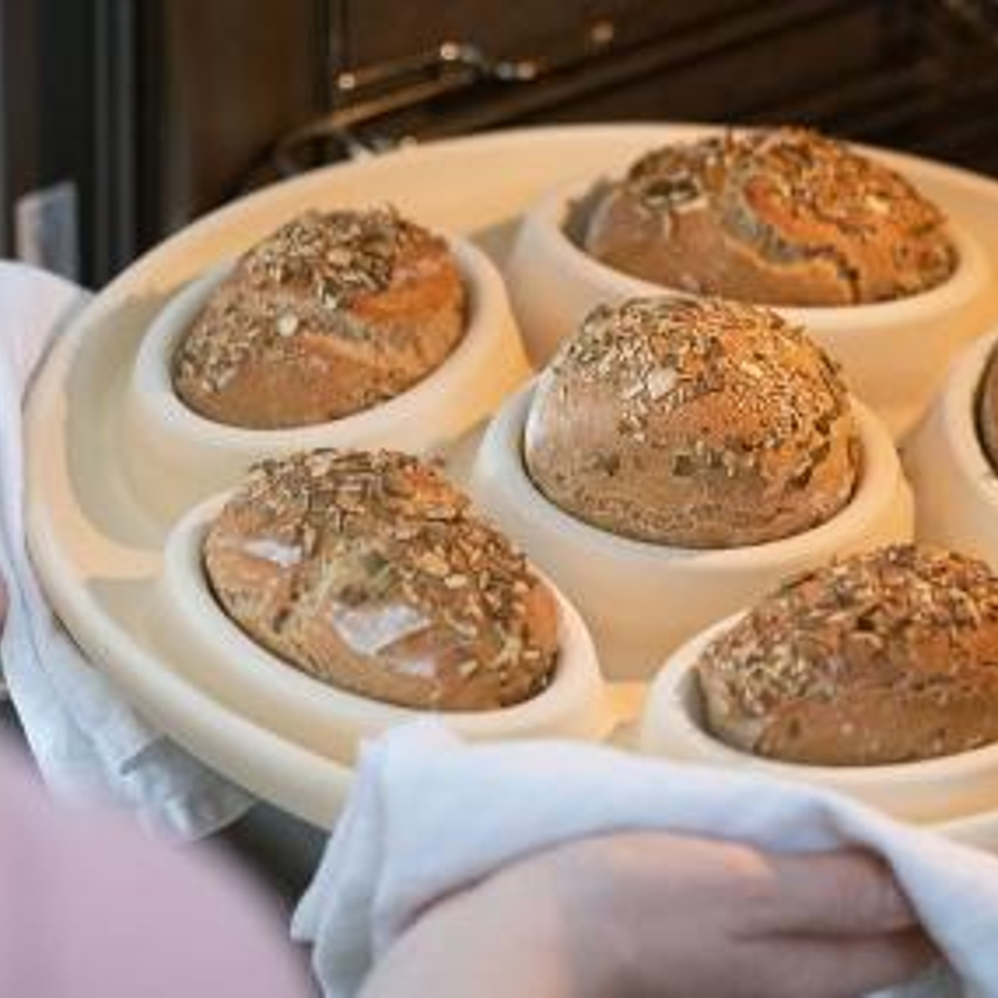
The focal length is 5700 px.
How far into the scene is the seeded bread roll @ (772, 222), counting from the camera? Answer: 164.4 cm
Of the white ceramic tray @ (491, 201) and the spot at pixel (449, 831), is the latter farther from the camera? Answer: no
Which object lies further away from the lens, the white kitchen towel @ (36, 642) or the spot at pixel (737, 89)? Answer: the spot at pixel (737, 89)
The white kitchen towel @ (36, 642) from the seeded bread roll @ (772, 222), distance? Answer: 24.6 cm
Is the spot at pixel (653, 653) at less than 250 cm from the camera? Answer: yes
